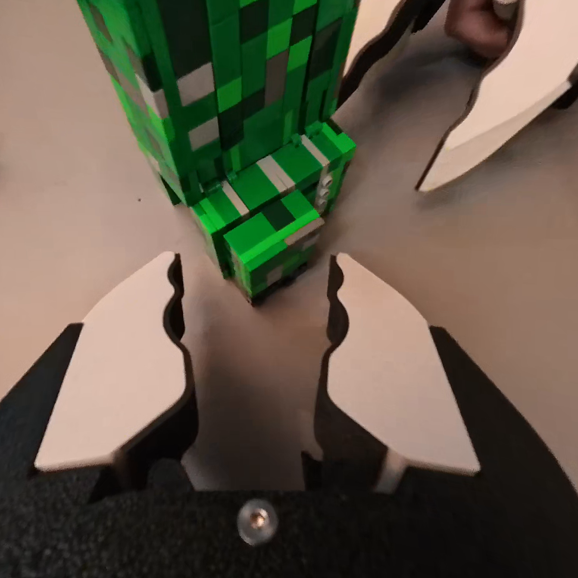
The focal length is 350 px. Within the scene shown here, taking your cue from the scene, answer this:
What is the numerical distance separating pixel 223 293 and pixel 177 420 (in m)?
0.096

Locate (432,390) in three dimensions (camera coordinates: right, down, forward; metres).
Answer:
(0.029, 0.022, 0.078)

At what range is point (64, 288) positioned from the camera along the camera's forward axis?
0.154 meters

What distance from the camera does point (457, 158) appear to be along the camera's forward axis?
14.7cm

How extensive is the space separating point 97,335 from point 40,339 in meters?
0.092

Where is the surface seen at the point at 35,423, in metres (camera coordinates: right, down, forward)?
(-0.049, 0.026, 0.062)

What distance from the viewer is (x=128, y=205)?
170 millimetres

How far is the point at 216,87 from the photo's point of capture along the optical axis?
8.5 centimetres

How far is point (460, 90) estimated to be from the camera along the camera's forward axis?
0.690ft

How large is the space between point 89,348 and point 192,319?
7.7 centimetres

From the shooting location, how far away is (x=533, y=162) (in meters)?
0.198

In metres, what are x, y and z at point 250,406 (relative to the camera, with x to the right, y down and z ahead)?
(-0.018, 0.050, 0.147)

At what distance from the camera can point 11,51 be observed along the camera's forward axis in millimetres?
194

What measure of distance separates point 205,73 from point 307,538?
3.69 inches

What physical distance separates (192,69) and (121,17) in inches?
0.72

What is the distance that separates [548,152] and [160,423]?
0.233 metres

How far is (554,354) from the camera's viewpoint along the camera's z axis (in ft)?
0.546

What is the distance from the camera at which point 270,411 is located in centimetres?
14.8
